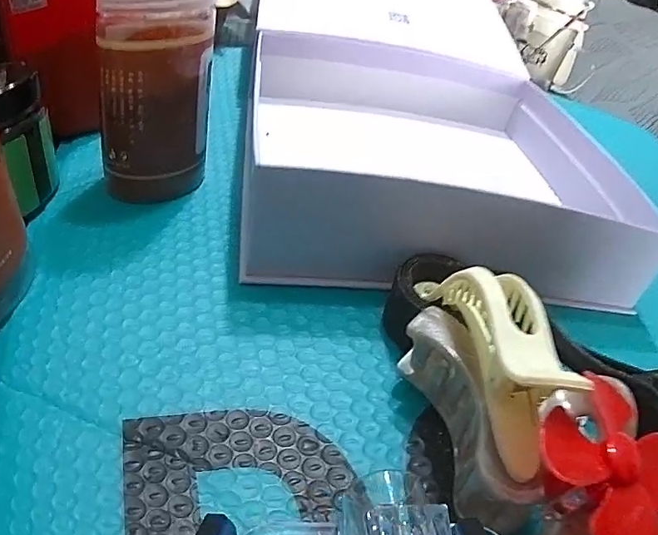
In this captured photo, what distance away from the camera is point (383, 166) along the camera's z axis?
1.068 feet

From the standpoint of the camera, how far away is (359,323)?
0.708ft

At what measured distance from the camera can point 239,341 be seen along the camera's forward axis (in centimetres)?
19.8

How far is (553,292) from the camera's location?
248 mm

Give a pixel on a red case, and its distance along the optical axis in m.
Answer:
(65, 7), 0.258 m

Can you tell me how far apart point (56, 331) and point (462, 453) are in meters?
0.165

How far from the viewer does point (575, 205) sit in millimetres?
325

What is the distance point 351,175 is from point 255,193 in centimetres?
3.7

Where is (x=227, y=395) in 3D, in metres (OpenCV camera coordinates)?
(-0.037, 0.045, 0.177)

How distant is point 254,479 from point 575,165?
0.989ft

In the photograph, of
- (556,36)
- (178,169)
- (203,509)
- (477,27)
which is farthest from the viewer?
(556,36)

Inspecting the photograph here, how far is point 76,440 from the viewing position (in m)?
0.153

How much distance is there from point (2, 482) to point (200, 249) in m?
0.137

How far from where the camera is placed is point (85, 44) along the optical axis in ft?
0.918

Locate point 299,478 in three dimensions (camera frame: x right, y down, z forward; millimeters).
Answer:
(-10, 68, 156)

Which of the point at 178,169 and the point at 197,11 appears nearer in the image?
the point at 197,11

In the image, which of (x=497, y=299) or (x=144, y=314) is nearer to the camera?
(x=497, y=299)

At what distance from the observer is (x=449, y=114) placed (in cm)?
41.1

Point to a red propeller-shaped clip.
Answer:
(610, 477)
